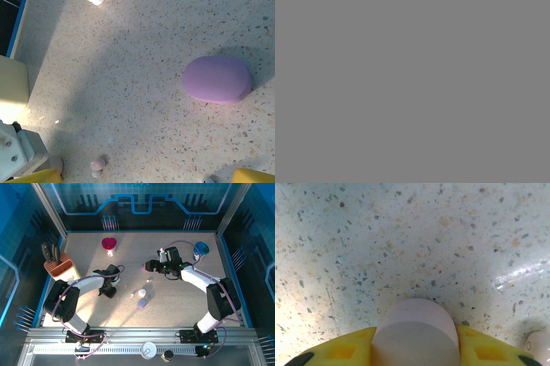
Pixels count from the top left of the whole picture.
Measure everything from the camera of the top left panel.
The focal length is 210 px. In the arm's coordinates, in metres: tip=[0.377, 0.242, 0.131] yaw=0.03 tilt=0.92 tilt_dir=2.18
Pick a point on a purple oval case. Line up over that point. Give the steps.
Purple oval case: pixel (217, 79)
Spot straight below the gripper: (225, 169)
Offset right in the image ≈ 0.009 m, ignoring height (the point only appears left of the landing spot because of the viewpoint)
Offset up in the image ≈ 0.075 m
Image right, in the arm's axes = (cos(yaw), sin(yaw)) = (cos(0.03), sin(0.03)) = (1.000, 0.030)
Image up, in the arm's axes = (-sin(yaw), cos(yaw)) = (-0.030, 1.000)
Move = offset right * image right + offset up * image up = 0.009 * (1.000, 0.030) + 0.075 * (-0.030, 1.000) = (0.007, 0.075) m
Target = tip + move = (0.377, 0.242) + (0.007, 0.075) = (0.384, 0.317) m
Length of the move = sqrt(0.007^2 + 0.075^2) = 0.075 m
Lined up to begin with (within 0.02 m)? 0.075 >= 0.02, so no
